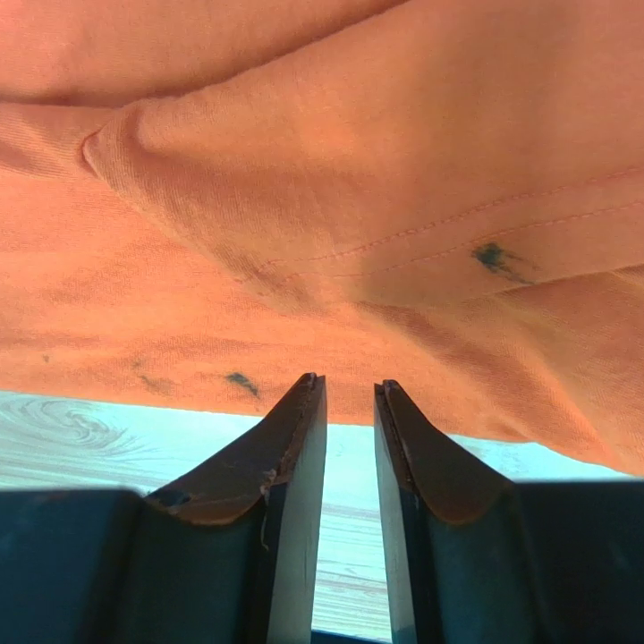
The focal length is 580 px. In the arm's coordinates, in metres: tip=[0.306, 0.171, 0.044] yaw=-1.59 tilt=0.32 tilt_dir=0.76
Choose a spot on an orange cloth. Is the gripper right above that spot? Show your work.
Orange cloth: pixel (554, 208)
Where the gripper would land: (366, 329)
Gap right in the picture: about 0.044 m
Gap up in the picture: about 0.043 m
Picture right, in the arm's axes = (cos(yaw), sin(yaw)) = (cos(-1.59), sin(-1.59)) = (-0.019, -1.000)
Picture up, in the arm's axes = (-sin(yaw), cos(yaw)) = (1.000, -0.019)
Move = gap right * picture right + gap up * picture up = 0.044 * (-0.019, -1.000) + 0.043 * (1.000, -0.019) = (0.042, -0.045) m
Goal = tip + move = (0.306, 0.171) + (0.042, -0.045) = (0.348, 0.126) m
Distance to move = sqrt(0.042^2 + (-0.045)^2) = 0.062 m
Lined up (within 0.02 m)? 0.062 >= 0.02, so no
